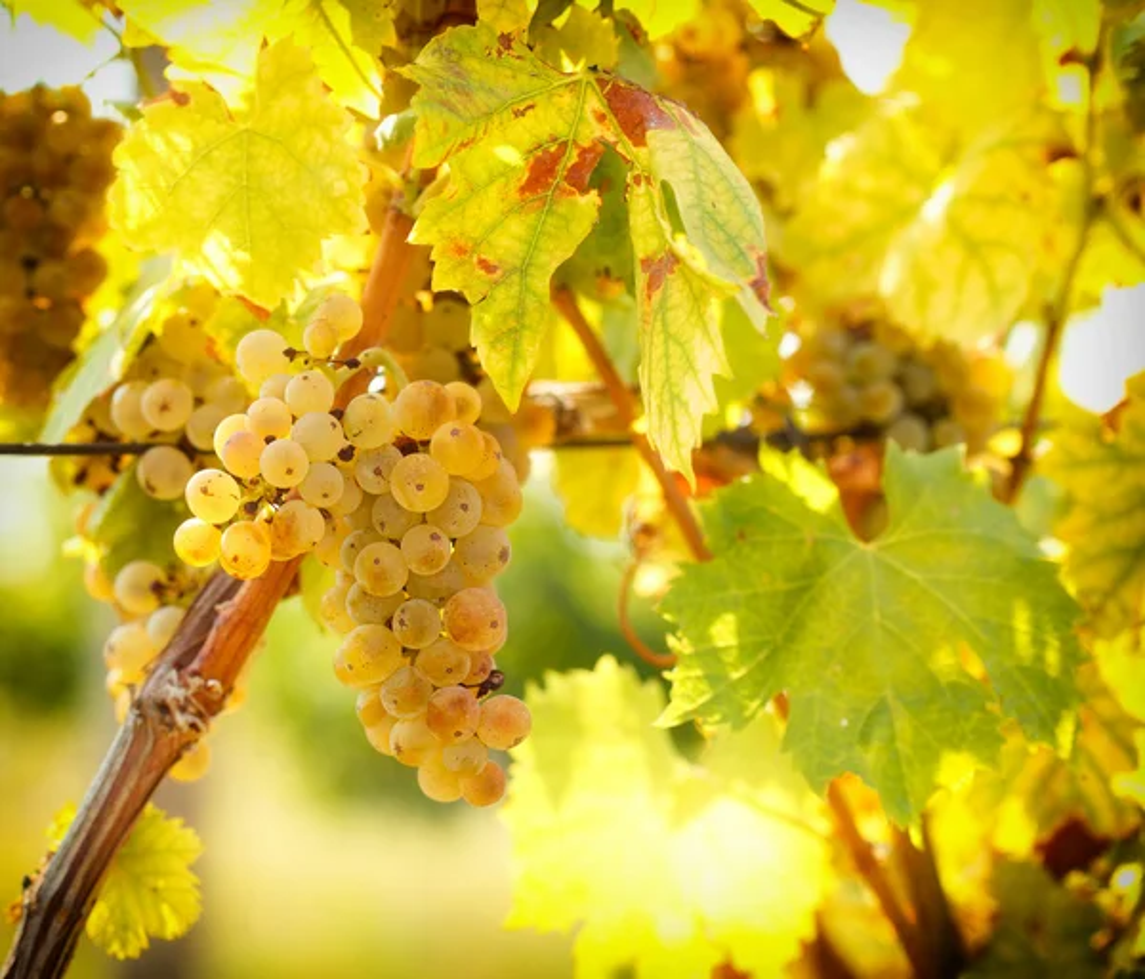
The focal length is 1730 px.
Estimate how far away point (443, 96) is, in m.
0.35
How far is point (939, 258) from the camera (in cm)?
56.8
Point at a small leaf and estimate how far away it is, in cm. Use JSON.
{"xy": [876, 626], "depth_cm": 46.5}
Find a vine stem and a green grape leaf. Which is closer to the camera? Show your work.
Vine stem: pixel (703, 552), depth ≈ 50.1 cm
Green grape leaf: pixel (556, 208), depth ≈ 37.3 cm
Compare the depths: 37.3 < 50.1
Closer: green grape leaf
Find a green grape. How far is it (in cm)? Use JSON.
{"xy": [367, 657], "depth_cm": 35.3}
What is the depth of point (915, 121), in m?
0.61
